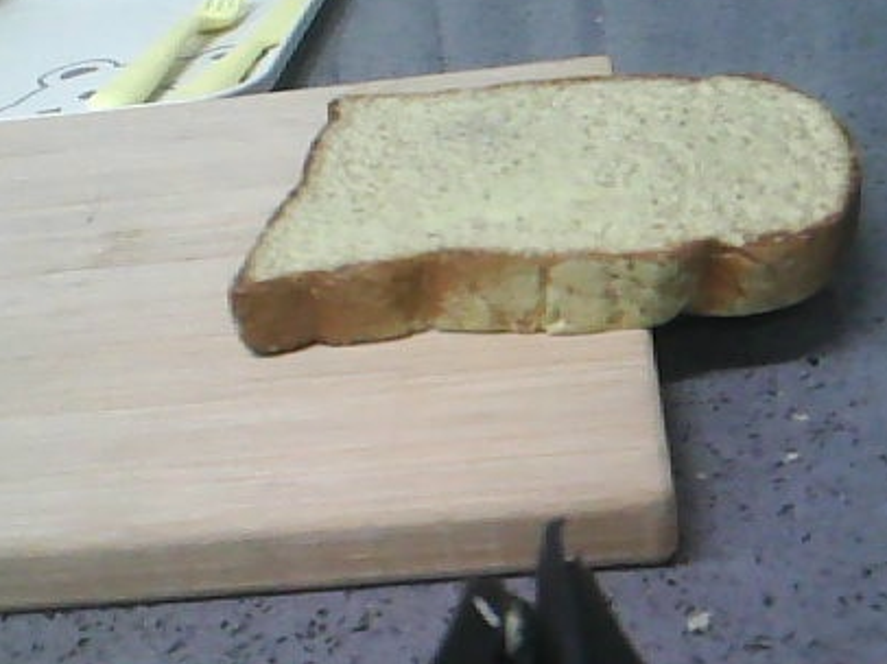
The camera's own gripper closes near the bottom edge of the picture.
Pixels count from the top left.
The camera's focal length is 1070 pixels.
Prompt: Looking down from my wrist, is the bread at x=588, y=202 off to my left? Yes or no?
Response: No.

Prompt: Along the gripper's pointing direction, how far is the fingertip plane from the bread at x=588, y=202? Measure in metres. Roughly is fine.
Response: Roughly 0.15 metres.

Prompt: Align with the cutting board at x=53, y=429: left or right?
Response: left

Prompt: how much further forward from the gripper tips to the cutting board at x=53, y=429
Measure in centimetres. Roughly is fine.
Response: About 11 centimetres along the axis.

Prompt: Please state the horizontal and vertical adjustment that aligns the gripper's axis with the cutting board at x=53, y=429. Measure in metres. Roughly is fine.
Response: It's 0.10 metres to the left and 0.02 metres down in the gripper's frame.

